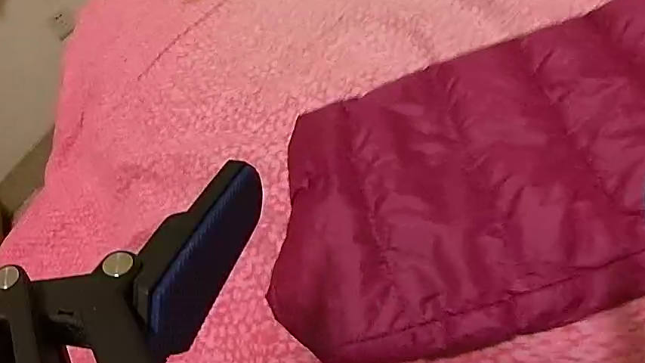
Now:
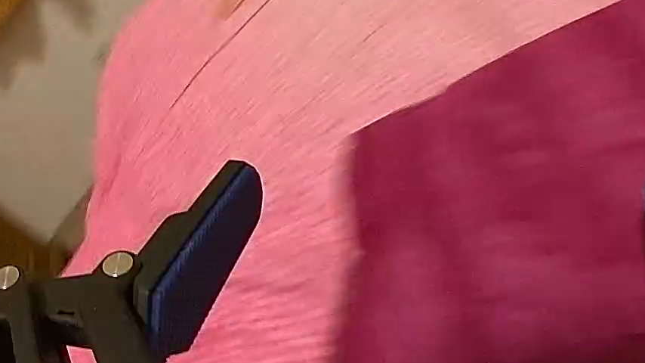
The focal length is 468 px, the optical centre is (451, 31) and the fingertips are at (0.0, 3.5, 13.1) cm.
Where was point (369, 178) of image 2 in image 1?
[308, 152]
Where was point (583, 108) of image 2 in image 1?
[485, 115]
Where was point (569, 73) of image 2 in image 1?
[479, 87]
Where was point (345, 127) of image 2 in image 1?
[289, 112]
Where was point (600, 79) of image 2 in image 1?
[504, 94]
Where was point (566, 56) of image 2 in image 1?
[479, 73]
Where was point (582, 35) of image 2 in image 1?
[495, 57]
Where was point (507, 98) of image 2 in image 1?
[424, 101]
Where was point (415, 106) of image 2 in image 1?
[347, 100]
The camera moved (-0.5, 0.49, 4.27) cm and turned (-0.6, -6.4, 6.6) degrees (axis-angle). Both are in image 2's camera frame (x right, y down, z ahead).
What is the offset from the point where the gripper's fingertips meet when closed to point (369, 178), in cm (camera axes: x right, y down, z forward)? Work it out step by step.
In image 1: (308, 152)
Lens distortion: small
With the camera's turn undone = (308, 152) rotated by (0.6, 6.4, -6.6) degrees = (378, 156)
Disparity in y = 156 - 178 = -22 px
Pixels from centre = 156 - 31 = 125 px
Depth = (focal length · move down - pixels from centre · move ahead) / disparity = (468 · 0.49 - 125 · 4.27) / (-22) = (229.32 - 533.75) / (-22) = -304.43 / (-22) = 13.8 cm
Right of the camera ≈ -2.6 cm
Down from the camera ≈ 4.6 cm
Offset = (right, down, depth) - fingertips = (-2.6, 4.6, 13.8) - (0.0, 3.5, 13.1) = (-2.6, 1.1, 0.7) cm
Would closing now pinch that exact spot? maybe
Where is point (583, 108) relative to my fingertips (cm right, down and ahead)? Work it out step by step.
In image 1: (485, 115)
Lens distortion: too large to triangulate
Estimated depth ≈ 15.1 cm
Right of the camera ≈ 4.4 cm
Down from the camera ≈ 2.6 cm
Offset = (right, down, depth) - fingertips = (4.4, 2.6, 15.1) - (0.0, 3.5, 13.1) = (4.4, -0.9, 2.0) cm
Would closing now pinch that exact spot? no
